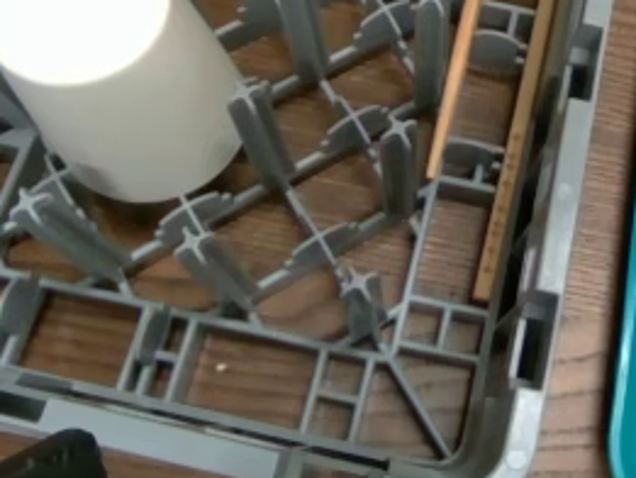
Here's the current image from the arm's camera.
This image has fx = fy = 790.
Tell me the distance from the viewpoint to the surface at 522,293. 25.3 cm
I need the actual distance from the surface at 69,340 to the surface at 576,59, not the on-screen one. 22.7 cm
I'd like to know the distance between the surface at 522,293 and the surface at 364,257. 10.0 cm
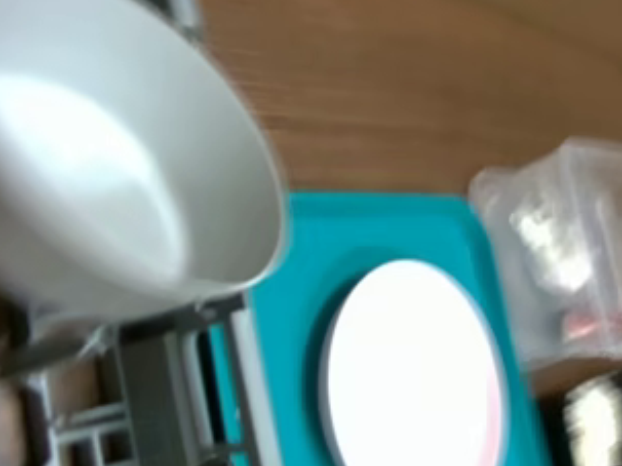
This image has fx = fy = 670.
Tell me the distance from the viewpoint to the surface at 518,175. 58.6 cm
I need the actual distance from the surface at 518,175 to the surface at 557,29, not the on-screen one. 36.9 cm
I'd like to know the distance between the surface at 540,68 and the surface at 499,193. 25.8 cm
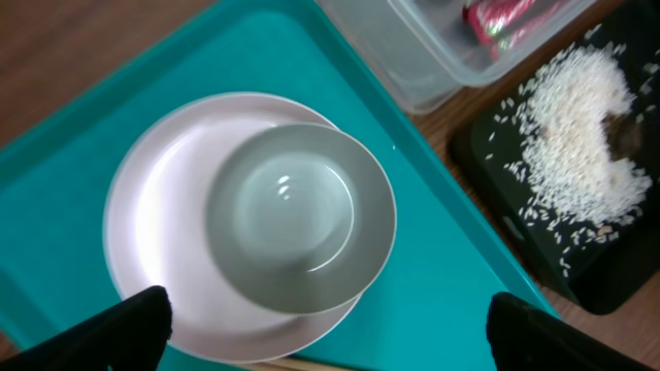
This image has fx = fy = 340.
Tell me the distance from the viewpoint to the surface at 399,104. 26.5 cm
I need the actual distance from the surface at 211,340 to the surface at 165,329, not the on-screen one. 15.9 cm
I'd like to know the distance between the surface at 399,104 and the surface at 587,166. 18.1 cm
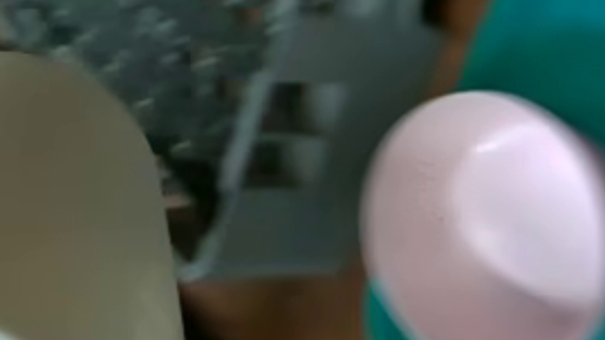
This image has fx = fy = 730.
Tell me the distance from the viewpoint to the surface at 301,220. 41.1 cm
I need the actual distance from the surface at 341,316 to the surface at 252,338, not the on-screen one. 9.5 cm
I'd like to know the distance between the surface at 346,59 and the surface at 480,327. 13.9 cm
